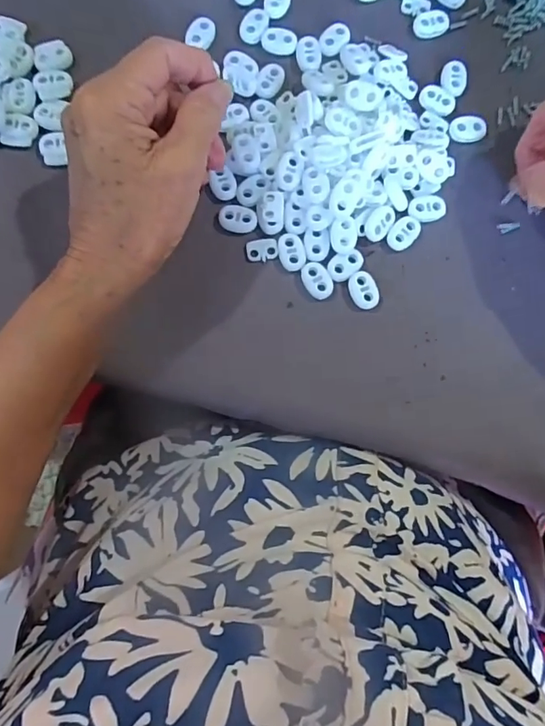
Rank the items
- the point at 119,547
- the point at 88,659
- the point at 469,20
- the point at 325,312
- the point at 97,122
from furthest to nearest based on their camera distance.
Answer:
the point at 469,20
the point at 325,312
the point at 119,547
the point at 97,122
the point at 88,659

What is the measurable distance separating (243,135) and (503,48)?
18.2 centimetres

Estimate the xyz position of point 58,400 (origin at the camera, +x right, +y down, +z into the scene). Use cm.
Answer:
(-10.9, 1.9, 24.9)

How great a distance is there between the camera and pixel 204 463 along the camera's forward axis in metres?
0.285

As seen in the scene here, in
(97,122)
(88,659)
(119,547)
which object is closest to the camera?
(88,659)

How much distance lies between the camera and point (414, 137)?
0.974 ft

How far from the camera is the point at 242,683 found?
0.533 ft

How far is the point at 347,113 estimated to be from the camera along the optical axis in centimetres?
28.0

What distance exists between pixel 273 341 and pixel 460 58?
21.8 centimetres

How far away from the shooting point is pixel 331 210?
27.8 centimetres

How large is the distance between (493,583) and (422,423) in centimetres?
9.4

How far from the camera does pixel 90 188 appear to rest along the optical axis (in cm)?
22.4

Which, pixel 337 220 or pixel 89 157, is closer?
pixel 89 157

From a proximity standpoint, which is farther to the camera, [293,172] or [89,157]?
[293,172]

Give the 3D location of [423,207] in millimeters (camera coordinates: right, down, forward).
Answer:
(90, -93, 291)

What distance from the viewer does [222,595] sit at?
210 millimetres

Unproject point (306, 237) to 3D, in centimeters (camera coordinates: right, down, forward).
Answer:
(2.0, -7.3, 28.5)

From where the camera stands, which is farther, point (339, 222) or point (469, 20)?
point (469, 20)

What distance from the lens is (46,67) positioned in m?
0.294

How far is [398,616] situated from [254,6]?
352mm

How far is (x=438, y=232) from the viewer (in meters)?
0.294

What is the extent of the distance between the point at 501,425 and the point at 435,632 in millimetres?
125

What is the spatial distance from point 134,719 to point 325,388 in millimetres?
176
